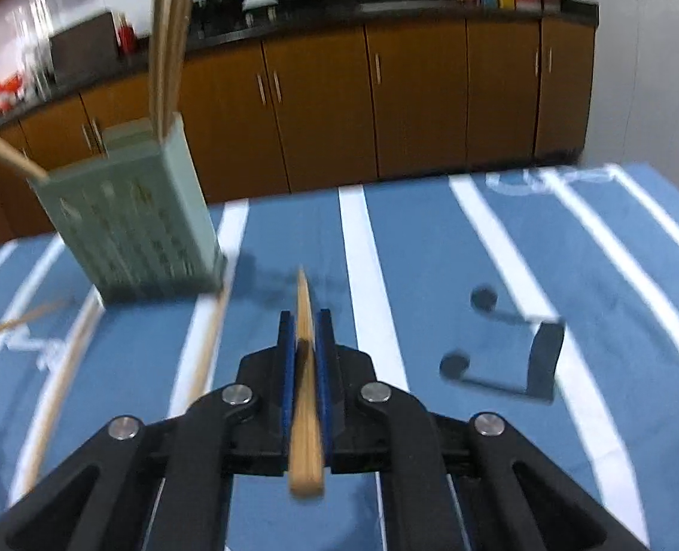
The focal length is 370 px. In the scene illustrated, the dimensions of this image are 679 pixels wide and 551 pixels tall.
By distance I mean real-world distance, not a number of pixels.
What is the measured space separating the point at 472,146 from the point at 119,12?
189.4cm

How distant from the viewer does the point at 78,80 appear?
1147 mm

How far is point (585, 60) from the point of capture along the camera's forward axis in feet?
4.09

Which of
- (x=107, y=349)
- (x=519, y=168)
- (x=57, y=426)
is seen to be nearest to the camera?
(x=57, y=426)

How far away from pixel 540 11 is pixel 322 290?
5.637 feet

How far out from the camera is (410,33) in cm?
114.5

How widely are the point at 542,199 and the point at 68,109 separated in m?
1.62

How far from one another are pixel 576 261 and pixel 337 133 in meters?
1.24

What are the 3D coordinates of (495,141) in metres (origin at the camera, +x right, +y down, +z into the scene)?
(0.731, -0.589, 1.502)

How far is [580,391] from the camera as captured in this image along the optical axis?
0.674 feet

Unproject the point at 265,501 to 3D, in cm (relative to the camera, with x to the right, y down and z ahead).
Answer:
(-3.9, 13.2, 18.0)

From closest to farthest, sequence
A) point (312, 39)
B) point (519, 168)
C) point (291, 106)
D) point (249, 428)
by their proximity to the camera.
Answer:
point (249, 428), point (312, 39), point (291, 106), point (519, 168)

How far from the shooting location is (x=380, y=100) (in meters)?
1.31

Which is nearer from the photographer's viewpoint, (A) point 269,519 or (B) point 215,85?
(A) point 269,519

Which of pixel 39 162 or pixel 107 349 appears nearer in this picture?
pixel 107 349

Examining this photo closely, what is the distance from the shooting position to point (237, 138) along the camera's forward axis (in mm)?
1332

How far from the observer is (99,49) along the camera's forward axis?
4.339ft

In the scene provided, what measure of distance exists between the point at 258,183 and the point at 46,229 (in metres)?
1.16

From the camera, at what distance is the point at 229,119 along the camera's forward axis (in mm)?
1275

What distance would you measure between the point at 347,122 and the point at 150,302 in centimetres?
124.4

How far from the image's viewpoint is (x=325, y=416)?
79 mm

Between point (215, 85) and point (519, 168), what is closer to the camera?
point (215, 85)

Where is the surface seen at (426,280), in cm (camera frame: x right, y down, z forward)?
(7.3, 0.5, 30.4)
